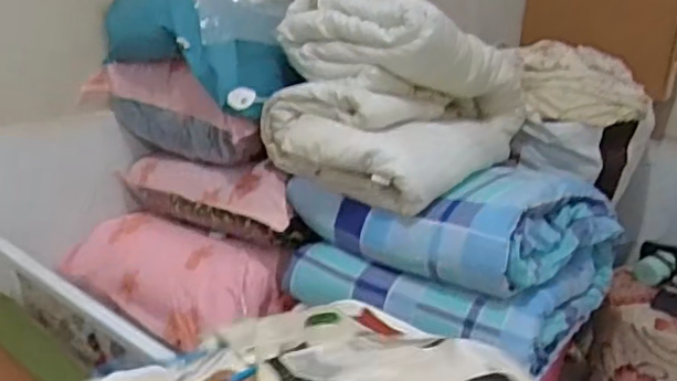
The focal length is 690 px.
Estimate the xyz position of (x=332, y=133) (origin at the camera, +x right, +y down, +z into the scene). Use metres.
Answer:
(-0.009, -0.096, 1.151)

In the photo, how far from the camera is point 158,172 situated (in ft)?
5.127

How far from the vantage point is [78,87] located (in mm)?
1536

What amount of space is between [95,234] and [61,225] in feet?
0.258

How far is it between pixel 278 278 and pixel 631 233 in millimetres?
971

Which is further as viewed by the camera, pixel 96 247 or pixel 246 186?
pixel 96 247

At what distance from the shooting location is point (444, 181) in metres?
1.160

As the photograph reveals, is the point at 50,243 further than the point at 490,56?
Yes

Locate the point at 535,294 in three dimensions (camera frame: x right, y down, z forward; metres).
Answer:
(0.316, 0.167, 1.116)

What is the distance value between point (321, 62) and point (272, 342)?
66.7 cm

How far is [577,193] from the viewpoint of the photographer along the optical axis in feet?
4.080

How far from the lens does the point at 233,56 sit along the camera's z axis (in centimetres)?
126.3

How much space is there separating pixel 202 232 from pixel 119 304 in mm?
230

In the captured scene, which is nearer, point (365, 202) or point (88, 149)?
point (365, 202)

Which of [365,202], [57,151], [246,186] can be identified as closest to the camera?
[365,202]

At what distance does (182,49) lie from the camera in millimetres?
1255

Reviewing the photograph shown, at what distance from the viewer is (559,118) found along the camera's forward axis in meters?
1.434

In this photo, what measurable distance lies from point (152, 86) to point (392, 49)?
1.977 feet

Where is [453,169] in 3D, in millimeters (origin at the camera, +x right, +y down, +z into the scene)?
(198, -36, 1191)

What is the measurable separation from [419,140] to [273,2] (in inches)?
17.73

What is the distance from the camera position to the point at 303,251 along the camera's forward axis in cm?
136.7

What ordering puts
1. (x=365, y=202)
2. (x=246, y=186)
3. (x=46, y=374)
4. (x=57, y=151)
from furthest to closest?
1. (x=57, y=151)
2. (x=246, y=186)
3. (x=365, y=202)
4. (x=46, y=374)

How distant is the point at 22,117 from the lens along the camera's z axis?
145.8 cm
